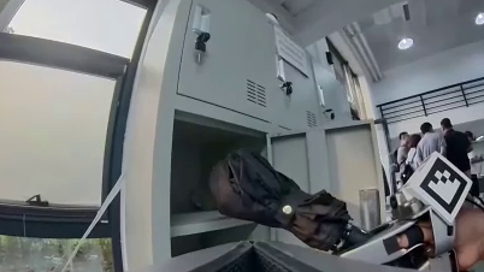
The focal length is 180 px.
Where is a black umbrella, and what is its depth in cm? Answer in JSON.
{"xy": [248, 189], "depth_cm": 24.0}
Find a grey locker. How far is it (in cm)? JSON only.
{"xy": [235, 76], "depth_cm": 43.1}
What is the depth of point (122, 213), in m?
0.733
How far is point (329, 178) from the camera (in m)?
0.393
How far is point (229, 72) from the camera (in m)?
0.418
